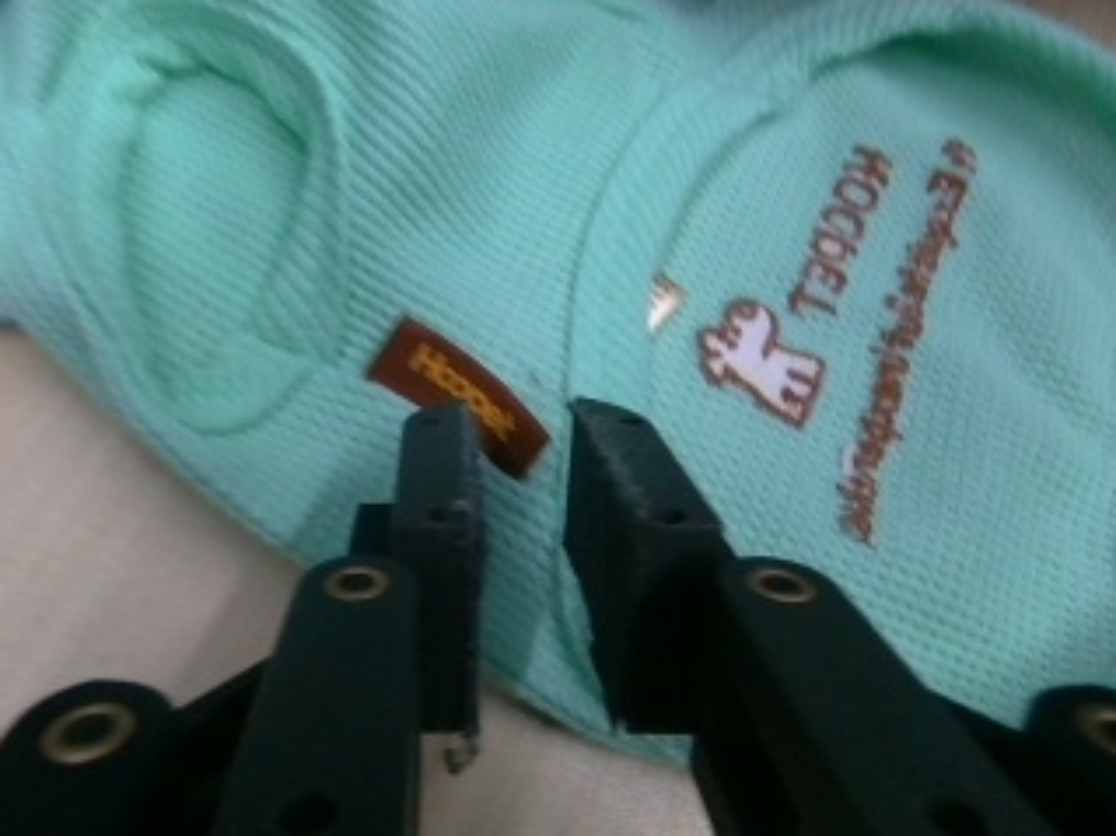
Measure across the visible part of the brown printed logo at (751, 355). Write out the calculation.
Real span ≈ 2.2 cm
Edge pixels: (721, 325), (807, 412)
Span in the image = √((807 - 721)² + (412 - 325)²) = 122 px
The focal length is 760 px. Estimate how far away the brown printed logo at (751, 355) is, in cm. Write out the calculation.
Distance from the camera = focal length · real span / span in the image = 760 · 2.2 / 122 = 13.7 cm
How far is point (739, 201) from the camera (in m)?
0.153
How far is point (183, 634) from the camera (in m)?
0.116
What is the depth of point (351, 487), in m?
0.100
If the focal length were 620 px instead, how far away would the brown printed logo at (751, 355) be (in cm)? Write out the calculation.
Distance from the camera = focal length · real span / span in the image = 620 · 2.2 / 122 = 11.2 cm
